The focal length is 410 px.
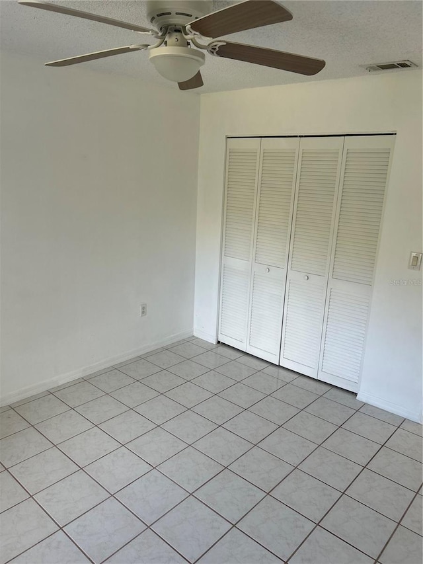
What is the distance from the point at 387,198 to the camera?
2699mm

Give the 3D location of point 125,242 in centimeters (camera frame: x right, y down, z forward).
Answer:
(-70, -31, 330)

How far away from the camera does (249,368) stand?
349 cm

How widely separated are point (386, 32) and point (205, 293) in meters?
2.59

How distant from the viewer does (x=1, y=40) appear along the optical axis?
225 cm

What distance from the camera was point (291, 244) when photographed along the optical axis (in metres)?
3.25

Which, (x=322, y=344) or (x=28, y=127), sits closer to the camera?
(x=28, y=127)

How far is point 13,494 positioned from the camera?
2.04 m

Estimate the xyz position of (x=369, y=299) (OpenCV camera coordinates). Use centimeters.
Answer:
(113, 13, 291)

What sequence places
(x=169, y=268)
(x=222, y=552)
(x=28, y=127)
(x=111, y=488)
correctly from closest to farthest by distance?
1. (x=222, y=552)
2. (x=111, y=488)
3. (x=28, y=127)
4. (x=169, y=268)

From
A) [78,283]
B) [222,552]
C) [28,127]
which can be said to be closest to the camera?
[222,552]

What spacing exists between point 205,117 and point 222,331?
6.45ft

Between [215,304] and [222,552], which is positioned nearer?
[222,552]

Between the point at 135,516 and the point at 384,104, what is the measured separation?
9.14 ft

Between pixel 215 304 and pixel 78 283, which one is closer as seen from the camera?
pixel 78 283

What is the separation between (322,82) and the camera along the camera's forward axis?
2.88 metres

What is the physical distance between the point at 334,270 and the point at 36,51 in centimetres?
242

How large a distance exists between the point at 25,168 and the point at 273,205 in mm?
1836

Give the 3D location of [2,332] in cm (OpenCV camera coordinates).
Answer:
(-137, 33, 269)

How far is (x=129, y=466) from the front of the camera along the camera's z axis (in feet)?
7.43

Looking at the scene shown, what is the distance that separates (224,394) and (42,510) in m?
1.44

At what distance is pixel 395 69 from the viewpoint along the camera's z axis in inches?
96.4

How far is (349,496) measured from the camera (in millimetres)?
2137
